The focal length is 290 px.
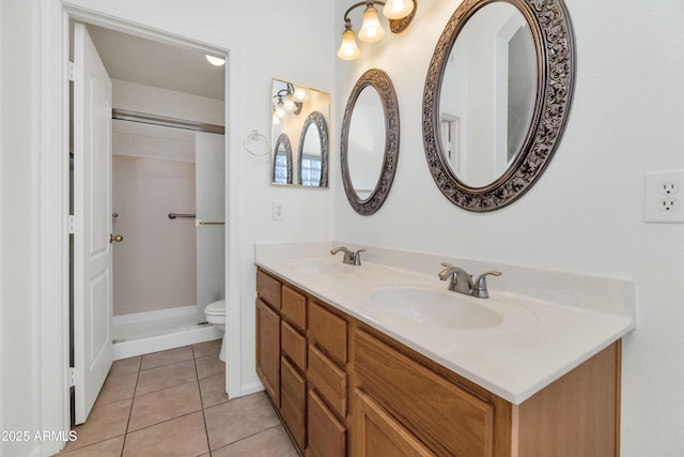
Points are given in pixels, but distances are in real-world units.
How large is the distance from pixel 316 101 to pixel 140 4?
0.99m

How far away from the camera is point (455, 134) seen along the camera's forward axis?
1.15 metres

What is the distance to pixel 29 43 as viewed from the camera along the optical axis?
47.2 inches

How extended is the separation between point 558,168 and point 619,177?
139 mm

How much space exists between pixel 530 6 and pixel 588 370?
1.04m

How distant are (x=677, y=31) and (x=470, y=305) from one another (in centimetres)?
82

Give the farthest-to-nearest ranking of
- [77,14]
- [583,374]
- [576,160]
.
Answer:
[77,14] > [576,160] > [583,374]

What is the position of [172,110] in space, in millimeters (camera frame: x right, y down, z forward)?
(-1610, -1117, 2717)

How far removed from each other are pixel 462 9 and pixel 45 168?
72.4 inches

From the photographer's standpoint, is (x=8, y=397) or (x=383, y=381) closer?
(x=383, y=381)

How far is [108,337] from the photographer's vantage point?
6.19 feet

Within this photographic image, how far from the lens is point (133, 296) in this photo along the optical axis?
2.77 metres

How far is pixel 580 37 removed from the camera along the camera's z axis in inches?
31.2

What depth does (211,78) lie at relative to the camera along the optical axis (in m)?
2.47

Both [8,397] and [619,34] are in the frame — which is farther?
[8,397]

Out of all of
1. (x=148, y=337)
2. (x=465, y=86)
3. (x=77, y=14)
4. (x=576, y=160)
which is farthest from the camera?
(x=148, y=337)

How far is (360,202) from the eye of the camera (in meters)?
1.67

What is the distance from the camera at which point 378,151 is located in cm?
156

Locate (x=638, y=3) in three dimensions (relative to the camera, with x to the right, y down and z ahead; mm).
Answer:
(726, -550, 700)

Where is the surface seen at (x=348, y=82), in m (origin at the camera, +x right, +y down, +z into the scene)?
(0.04, -0.92, 1.80)

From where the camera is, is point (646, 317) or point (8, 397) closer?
point (646, 317)

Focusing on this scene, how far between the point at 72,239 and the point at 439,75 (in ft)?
6.25

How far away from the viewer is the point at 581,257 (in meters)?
0.80
